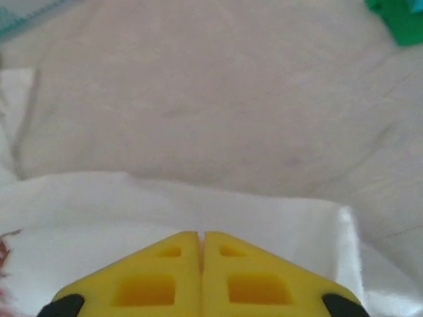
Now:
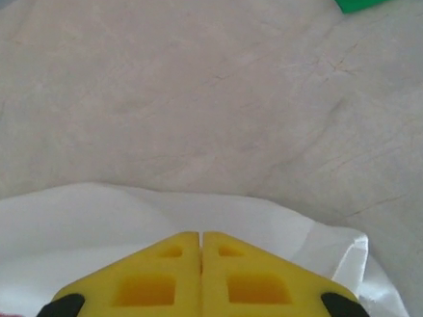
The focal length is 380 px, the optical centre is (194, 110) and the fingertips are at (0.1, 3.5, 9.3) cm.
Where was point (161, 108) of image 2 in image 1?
[211, 117]
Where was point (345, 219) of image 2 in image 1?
[385, 238]
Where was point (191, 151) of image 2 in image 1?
[236, 160]
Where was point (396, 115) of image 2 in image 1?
out of view
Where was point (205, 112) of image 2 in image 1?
[254, 125]
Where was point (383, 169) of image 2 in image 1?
out of view
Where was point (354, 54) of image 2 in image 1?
[404, 84]
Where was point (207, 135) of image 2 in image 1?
[254, 146]
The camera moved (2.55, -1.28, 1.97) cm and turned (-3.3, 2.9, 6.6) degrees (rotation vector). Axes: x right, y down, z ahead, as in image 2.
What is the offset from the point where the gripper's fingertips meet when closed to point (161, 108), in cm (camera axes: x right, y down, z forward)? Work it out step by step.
Match in image 1: (211, 117)
Lens distortion: small
Corrected for the turn = (211, 117) rotated by (3.3, -2.9, -6.6) degrees = (191, 94)
Disparity in x = 191 - 161 = 30 px
Pixels from centre = 191 - 194 = -3 px
Depth = (focal length × move right - pixels from centre × move ahead) / disparity = (380 × 2.55 - (-3) × 1.97) / 30 = (969 - (-5.91)) / 30 = 974.91 / 30 = 32.5 cm
Right of the camera = (x - centre x) × depth / focal length = (161 - 194) × 32.5 / 380 = -2.8 cm
Down from the camera = (y - centre y) × depth / focal length = (108 - 110) × 32.5 / 380 = -0.2 cm
From the fingertips = (right, down, depth) - fingertips = (-2.8, -0.2, 32.5) - (0.1, 3.5, 9.3) = (-2.9, -3.7, 23.2) cm
Between the fingers? no
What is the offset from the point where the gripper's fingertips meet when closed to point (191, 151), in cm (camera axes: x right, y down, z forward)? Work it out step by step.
Match in image 1: (236, 160)
Lens distortion: small
Corrected for the turn = (236, 160) rotated by (3.3, -2.9, -6.6) degrees = (221, 134)
Disparity in x = 221 - 191 = 30 px
Pixels from centre = 221 - 194 = 27 px
Depth = (focal length × move right - pixels from centre × move ahead) / disparity = (380 × 2.55 - 27 × 1.97) / 30 = (969 - 53.19) / 30 = 915.81 / 30 = 30.5 cm
Right of the camera = (x - centre x) × depth / focal length = (191 - 194) × 30.5 / 380 = -0.2 cm
Down from the camera = (y - centre y) × depth / focal length = (151 - 110) × 30.5 / 380 = 3.3 cm
From the fingertips = (right, down, depth) - fingertips = (-0.2, 3.3, 30.5) - (0.1, 3.5, 9.3) = (-0.3, -0.2, 21.2) cm
Between the fingers? no
